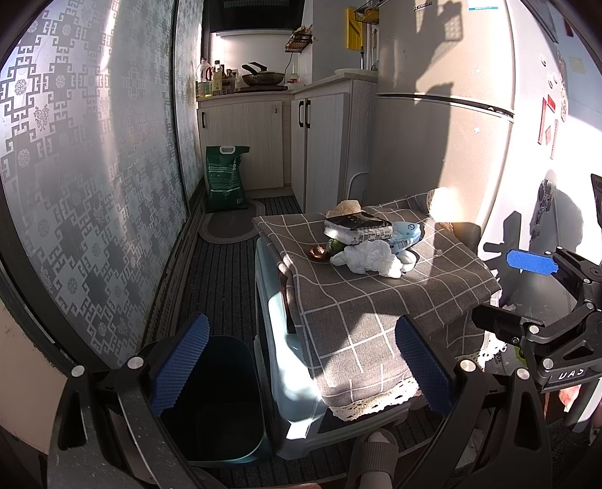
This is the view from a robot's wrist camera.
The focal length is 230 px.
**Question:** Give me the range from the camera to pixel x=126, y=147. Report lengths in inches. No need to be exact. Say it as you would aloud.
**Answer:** Eighteen inches.

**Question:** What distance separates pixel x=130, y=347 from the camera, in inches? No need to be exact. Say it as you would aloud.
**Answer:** Sixteen inches.

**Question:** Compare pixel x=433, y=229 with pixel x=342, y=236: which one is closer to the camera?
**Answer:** Pixel x=342, y=236.

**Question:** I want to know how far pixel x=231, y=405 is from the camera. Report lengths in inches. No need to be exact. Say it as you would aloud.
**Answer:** Eighteen inches.

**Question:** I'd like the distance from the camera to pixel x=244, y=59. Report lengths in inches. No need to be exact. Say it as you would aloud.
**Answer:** Fifty-three inches.

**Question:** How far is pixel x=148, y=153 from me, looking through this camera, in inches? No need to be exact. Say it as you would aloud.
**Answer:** Twenty-four inches.

